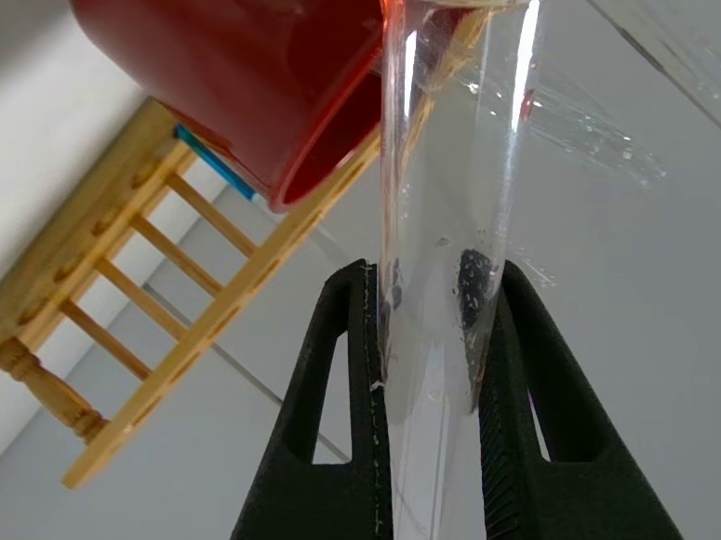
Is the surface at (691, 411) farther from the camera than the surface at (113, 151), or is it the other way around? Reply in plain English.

Seen from the camera, of the surface at (691, 411) and the surface at (113, 151) the further one is the surface at (691, 411).

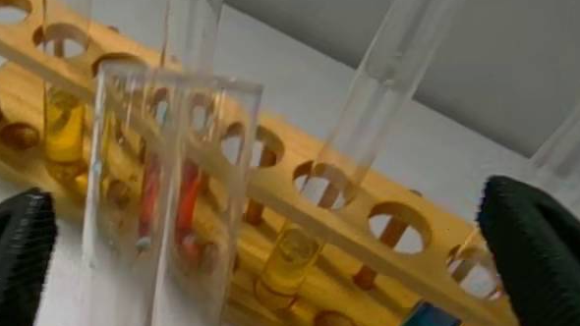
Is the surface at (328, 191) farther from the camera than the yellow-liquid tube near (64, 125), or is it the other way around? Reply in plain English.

Seen from the camera, of the surface at (328, 191) and the yellow-liquid tube near (64, 125) the further one is the yellow-liquid tube near (64, 125).

